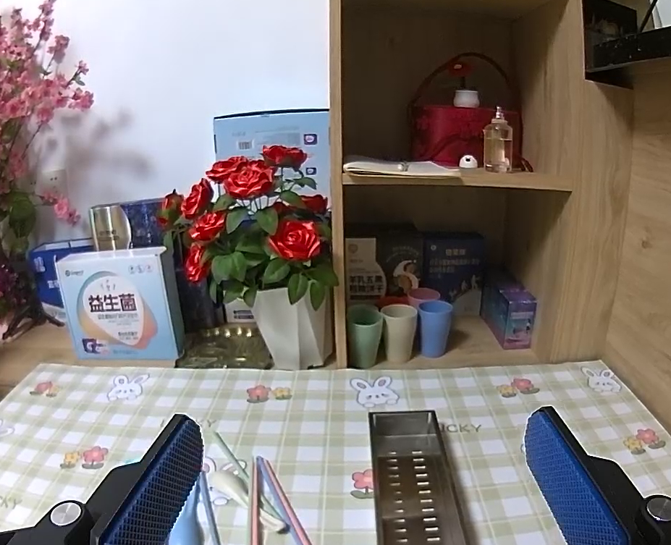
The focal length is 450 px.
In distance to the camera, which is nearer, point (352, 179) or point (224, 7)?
point (352, 179)

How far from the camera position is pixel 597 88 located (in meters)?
0.650

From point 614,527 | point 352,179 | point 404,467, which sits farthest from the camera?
point 352,179

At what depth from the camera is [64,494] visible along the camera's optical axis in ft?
1.570

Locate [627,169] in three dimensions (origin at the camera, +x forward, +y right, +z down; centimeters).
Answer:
(68.7, 53.7, -20.2)

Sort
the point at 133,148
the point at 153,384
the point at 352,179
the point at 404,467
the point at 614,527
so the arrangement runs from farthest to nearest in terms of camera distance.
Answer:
the point at 133,148 > the point at 153,384 > the point at 352,179 > the point at 404,467 > the point at 614,527

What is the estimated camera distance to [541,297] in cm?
85.9

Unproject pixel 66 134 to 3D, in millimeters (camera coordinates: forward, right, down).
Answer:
(1055, -756, -396)

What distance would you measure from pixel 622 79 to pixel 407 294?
2.081 ft

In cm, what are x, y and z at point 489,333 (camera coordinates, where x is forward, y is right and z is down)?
(99.2, 35.8, 13.9)

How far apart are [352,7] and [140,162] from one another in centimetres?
65.3

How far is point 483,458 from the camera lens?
0.558 meters

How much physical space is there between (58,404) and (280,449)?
0.447 m

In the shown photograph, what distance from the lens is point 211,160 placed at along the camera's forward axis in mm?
1073

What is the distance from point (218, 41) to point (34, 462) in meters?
0.987

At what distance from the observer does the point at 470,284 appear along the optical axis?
3.472ft

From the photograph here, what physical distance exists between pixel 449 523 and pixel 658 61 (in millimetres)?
672

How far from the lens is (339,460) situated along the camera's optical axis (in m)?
0.574

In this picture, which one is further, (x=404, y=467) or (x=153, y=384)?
(x=153, y=384)

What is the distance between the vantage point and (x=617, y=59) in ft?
1.763

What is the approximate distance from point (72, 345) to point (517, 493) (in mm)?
1042

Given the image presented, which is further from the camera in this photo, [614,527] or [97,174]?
[97,174]

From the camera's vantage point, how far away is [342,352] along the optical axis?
807 millimetres
